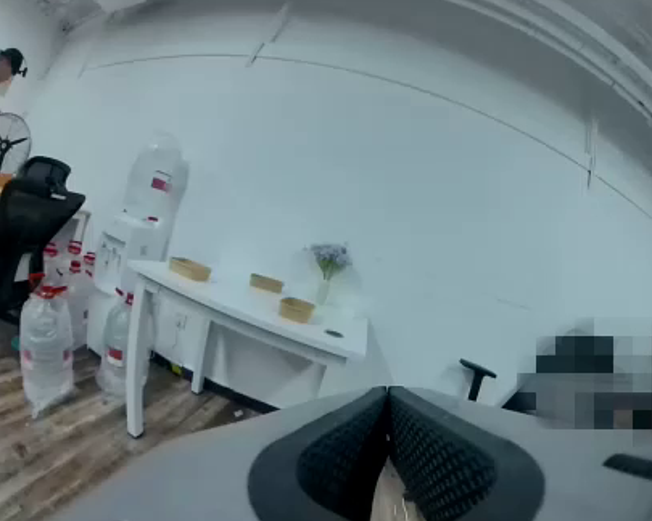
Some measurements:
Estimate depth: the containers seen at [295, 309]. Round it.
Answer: 84 centimetres.
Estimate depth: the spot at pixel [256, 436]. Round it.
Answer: 7 centimetres.
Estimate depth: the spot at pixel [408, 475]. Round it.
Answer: 7 centimetres.
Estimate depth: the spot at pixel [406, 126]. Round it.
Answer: 134 centimetres.
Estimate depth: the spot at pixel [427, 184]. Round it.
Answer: 129 centimetres.
